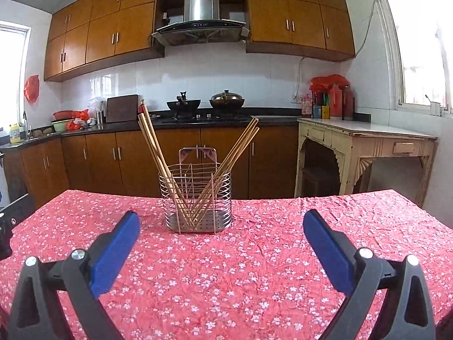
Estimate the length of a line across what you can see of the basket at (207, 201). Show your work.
True size: about 14.7 cm
Edges: (161, 190), (230, 189)
Size in pixels = sqrt((230 - 161)^2 + (190 - 189)^2) = 69 px
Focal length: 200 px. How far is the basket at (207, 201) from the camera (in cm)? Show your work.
Depth = focal length * true size / size in pixels = 200 * 14.7 / 69 = 42.6 cm
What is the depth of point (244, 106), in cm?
199.9
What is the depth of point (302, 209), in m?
0.475
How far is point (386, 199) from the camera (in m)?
0.469
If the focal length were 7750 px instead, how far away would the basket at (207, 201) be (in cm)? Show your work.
Depth = focal length * true size / size in pixels = 7750 * 14.7 / 69 = 1651.1 cm
